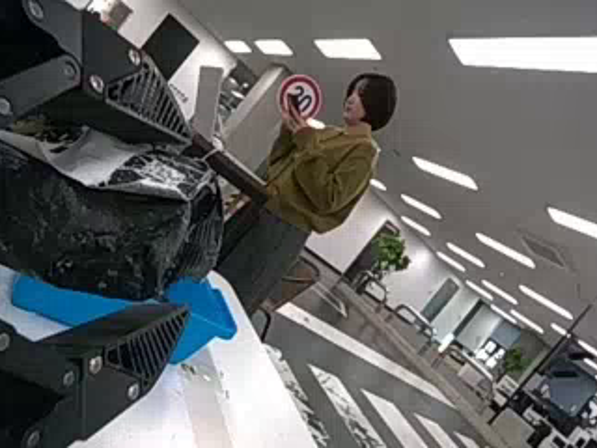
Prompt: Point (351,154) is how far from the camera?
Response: It's about 1.548 m away.

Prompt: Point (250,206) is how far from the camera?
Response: It's about 1.628 m away.

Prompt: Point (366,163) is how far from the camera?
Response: It's about 1.562 m away.

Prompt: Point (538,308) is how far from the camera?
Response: It's about 6.612 m away.

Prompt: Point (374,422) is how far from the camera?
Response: It's about 3.115 m away.

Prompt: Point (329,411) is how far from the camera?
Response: It's about 2.742 m away.

